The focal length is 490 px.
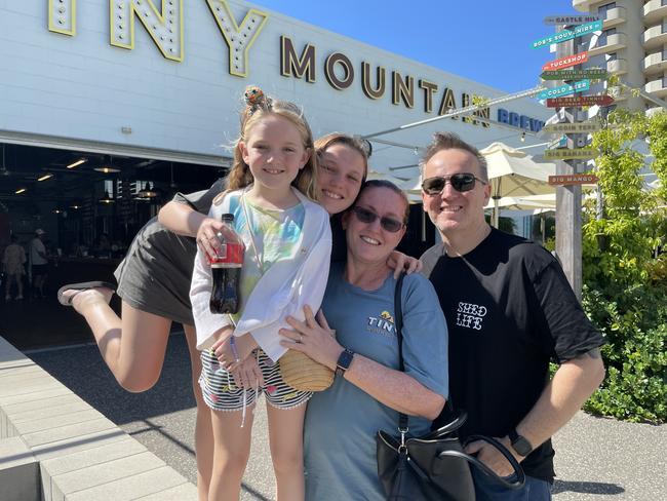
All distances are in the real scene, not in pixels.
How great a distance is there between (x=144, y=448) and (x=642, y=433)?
13.2 ft

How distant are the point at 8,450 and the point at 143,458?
87 centimetres

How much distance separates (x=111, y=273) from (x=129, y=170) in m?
4.56

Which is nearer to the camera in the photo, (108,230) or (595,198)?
(595,198)

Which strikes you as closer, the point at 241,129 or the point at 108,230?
the point at 241,129

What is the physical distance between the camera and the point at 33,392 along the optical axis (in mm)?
4027

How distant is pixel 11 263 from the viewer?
13.4 meters

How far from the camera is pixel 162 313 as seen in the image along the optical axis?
205cm

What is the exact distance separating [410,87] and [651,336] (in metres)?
9.30

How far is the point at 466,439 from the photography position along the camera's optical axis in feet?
4.92

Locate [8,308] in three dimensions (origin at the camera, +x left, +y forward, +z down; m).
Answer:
(8.04, 12.04, 1.44)

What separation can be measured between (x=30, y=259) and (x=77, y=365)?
31.9 ft

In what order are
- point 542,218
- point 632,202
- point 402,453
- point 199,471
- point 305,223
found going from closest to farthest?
point 402,453 → point 305,223 → point 199,471 → point 632,202 → point 542,218

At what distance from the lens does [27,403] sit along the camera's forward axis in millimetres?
3764

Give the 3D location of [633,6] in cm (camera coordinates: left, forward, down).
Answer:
(-3015, 4884, -2448)

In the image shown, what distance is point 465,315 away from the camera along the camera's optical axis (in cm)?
160

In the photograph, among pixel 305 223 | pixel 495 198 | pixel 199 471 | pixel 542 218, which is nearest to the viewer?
pixel 305 223

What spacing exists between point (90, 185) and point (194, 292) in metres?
20.1

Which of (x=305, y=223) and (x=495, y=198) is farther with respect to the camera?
(x=495, y=198)

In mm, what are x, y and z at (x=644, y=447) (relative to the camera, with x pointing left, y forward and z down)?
(-2506, 3912, 1581)

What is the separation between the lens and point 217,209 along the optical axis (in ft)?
5.88

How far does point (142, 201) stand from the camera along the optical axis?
16.9 metres

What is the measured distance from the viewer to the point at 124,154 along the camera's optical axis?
7.99 metres
